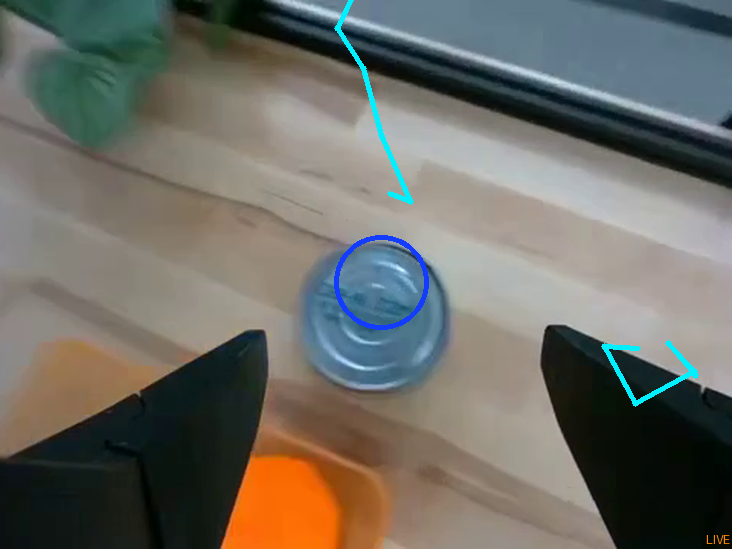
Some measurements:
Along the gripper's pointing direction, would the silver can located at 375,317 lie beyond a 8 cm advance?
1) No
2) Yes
2) Yes
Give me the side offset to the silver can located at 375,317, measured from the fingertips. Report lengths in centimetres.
Left: 0.8 cm
